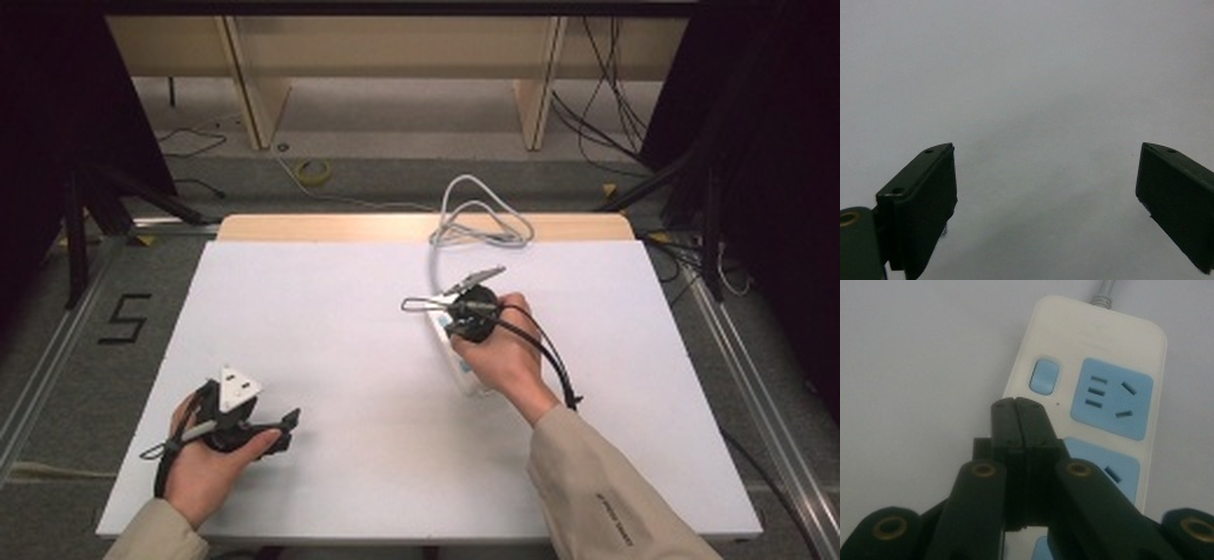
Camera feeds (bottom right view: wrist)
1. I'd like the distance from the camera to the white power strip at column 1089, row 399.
13.6 centimetres
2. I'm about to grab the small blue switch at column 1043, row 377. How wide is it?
1.1 centimetres
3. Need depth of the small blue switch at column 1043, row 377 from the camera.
14.0 centimetres
